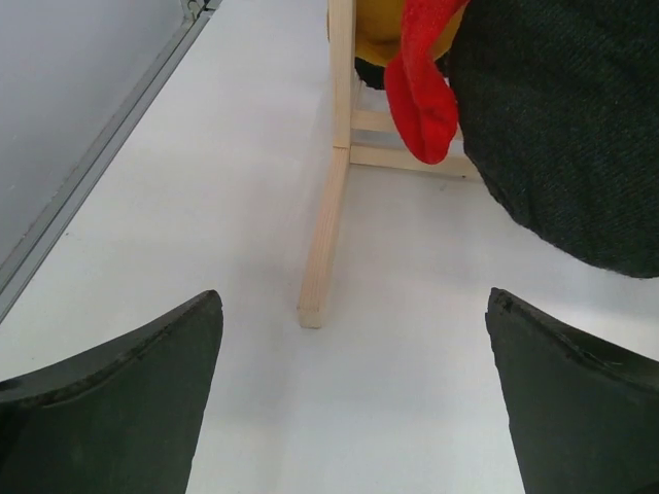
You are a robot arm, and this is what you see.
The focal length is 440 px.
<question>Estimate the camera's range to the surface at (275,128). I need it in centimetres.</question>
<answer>35.4 centimeters</answer>
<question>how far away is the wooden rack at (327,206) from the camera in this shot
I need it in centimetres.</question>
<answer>28.7 centimeters</answer>
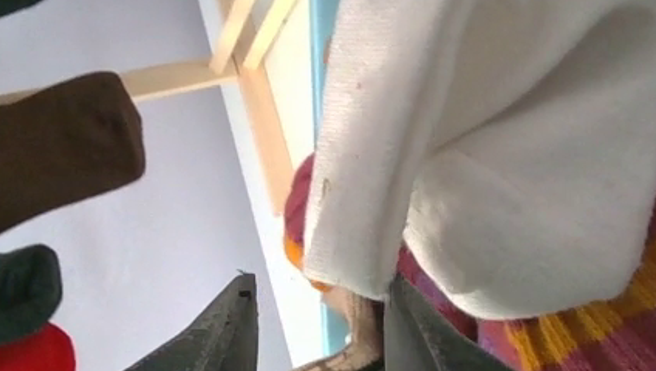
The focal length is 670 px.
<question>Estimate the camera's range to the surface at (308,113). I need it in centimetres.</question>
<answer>50.4 centimeters</answer>
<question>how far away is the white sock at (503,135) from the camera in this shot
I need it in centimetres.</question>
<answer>13.6 centimeters</answer>
